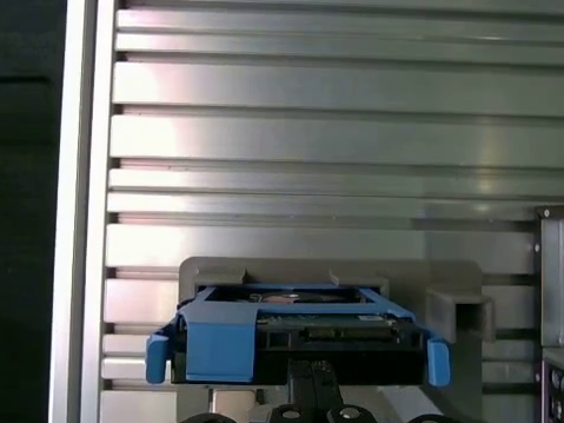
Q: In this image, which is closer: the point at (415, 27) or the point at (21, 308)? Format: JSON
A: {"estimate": "point at (415, 27)"}
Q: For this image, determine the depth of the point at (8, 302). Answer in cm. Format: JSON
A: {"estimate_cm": 113.7}
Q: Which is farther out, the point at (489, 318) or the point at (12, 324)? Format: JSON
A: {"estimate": "point at (12, 324)"}
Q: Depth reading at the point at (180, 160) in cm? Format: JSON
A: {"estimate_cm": 34.0}
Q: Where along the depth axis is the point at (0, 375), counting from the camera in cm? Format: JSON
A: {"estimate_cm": 113.3}
